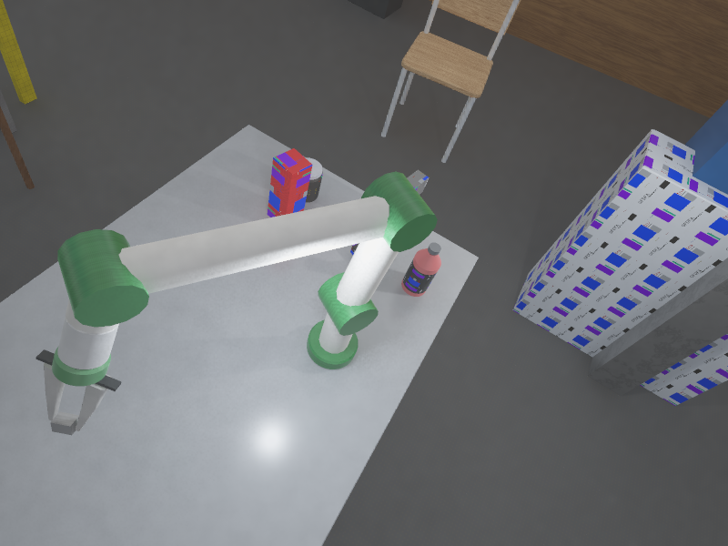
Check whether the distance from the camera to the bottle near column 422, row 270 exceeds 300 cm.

no

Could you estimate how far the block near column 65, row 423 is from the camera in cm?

77.5

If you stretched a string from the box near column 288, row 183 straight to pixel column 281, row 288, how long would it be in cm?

25.7

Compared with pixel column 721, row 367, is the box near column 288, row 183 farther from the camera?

no

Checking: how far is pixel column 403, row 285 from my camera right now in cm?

127.4

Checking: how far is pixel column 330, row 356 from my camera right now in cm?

107.8

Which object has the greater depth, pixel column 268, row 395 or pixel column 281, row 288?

pixel column 281, row 288

